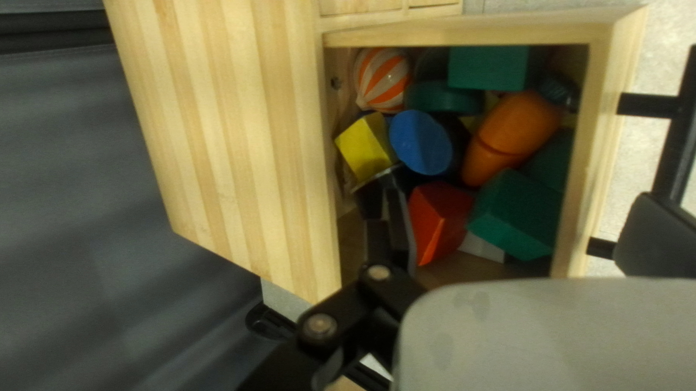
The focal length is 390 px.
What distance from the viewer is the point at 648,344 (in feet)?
0.222

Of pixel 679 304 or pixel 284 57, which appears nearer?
pixel 679 304

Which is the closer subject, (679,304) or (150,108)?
(679,304)

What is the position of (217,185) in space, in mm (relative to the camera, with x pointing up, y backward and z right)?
(9, -264, -86)

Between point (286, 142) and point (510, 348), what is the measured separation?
0.526 ft

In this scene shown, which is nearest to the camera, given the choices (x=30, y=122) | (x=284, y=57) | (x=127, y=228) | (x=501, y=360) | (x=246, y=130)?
(x=501, y=360)

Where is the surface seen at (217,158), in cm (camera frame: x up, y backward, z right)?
(2.6, -25.1, -8.2)

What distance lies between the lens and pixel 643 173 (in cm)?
25.3

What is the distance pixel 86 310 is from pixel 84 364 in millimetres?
82

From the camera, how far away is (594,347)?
0.068 meters

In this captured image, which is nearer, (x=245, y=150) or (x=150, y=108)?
(x=245, y=150)

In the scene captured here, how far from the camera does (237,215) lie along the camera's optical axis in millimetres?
263

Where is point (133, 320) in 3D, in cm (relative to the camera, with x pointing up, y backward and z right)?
(-17.8, -56.8, -30.8)

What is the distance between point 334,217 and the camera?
215 mm

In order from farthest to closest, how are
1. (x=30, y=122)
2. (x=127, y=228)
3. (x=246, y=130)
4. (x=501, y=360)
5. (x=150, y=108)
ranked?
(x=127, y=228), (x=30, y=122), (x=150, y=108), (x=246, y=130), (x=501, y=360)

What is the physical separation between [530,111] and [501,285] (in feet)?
0.489

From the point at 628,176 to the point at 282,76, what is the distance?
232 millimetres

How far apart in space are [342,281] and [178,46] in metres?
0.167

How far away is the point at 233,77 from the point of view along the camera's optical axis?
0.210 m

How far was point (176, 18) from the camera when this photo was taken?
0.713ft

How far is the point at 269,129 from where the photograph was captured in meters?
0.210

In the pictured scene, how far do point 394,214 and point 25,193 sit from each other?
1.531ft

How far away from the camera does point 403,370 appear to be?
72mm
